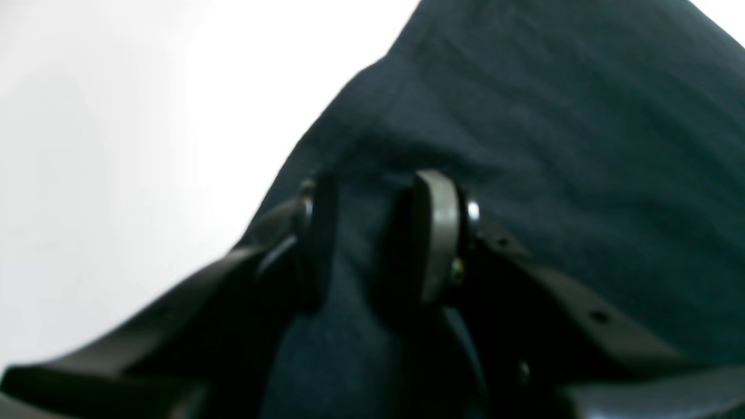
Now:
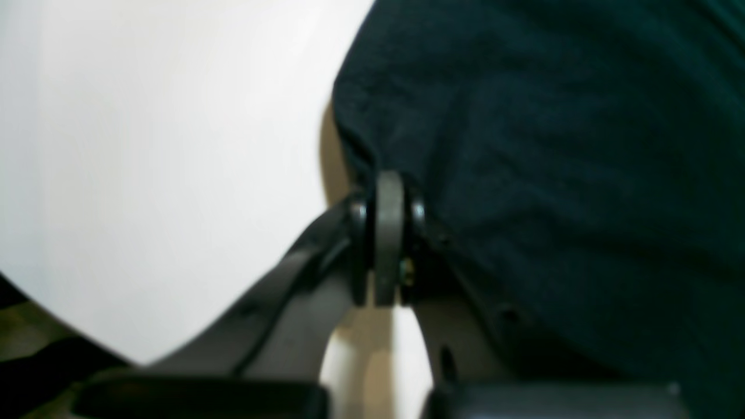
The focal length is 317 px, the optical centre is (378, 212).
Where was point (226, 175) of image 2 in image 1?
out of view
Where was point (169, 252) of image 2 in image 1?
out of view
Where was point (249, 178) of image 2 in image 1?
out of view
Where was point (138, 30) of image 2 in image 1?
out of view
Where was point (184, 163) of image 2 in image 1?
out of view
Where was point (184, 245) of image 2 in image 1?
out of view
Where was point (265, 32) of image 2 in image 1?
out of view
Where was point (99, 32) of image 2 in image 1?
out of view
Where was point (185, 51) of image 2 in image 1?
out of view
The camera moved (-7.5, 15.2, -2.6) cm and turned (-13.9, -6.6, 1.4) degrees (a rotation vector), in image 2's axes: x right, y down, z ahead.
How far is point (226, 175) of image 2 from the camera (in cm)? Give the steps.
Same point in image 1: out of view, so can't triangulate
Depth by eye ≈ 13.8 cm
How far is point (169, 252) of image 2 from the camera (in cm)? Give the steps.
Same point in image 1: out of view, so can't triangulate
Depth by eye ≈ 13.4 cm
